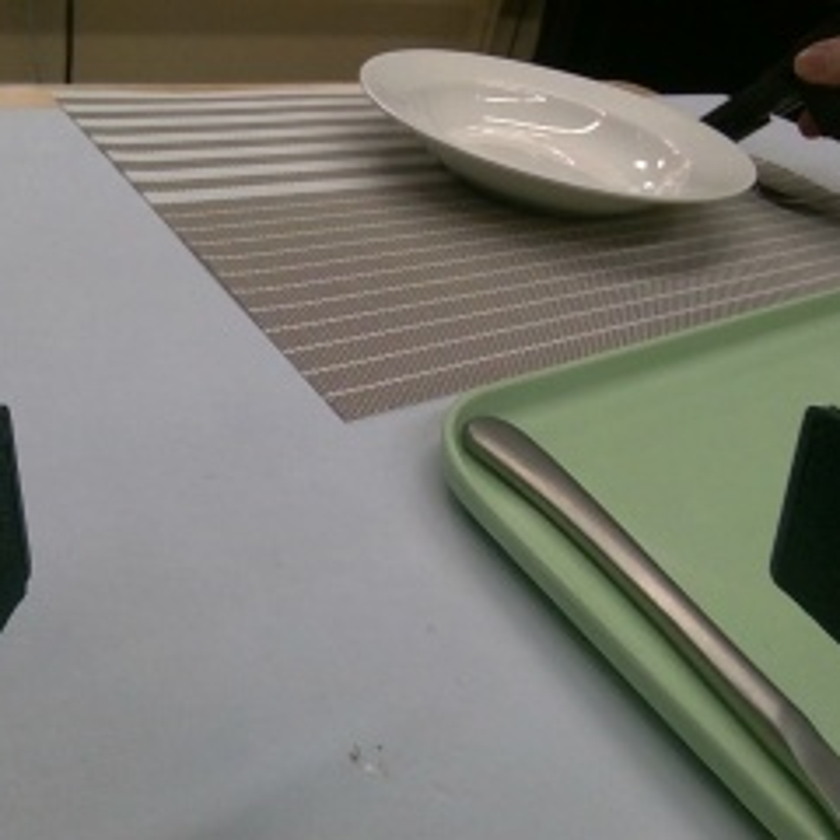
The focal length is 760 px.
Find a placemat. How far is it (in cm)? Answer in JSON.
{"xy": [425, 288], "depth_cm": 30.7}
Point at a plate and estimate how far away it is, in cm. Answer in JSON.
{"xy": [568, 145], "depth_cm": 46.1}
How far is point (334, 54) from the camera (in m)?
1.75
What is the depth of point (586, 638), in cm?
18.1
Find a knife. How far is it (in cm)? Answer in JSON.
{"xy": [495, 442], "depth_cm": 21.9}
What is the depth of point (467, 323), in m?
0.29
